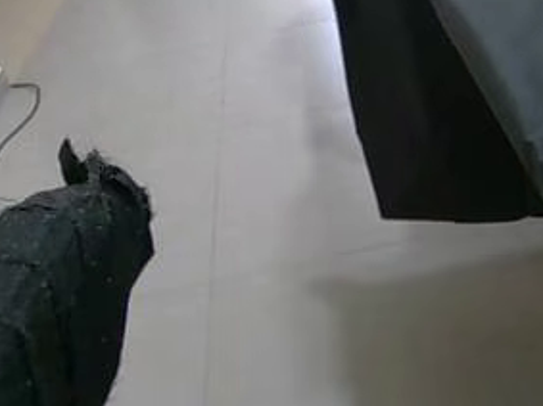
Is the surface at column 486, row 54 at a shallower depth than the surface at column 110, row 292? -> no
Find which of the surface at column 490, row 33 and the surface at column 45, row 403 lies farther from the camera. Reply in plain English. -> The surface at column 490, row 33.
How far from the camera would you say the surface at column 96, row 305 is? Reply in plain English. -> Close to 90 mm.
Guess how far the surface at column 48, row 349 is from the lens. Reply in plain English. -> It's roughly 79 mm from the lens.
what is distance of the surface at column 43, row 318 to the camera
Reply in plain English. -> It's about 78 mm away.
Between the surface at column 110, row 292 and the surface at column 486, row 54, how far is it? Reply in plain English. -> 384 mm or so.
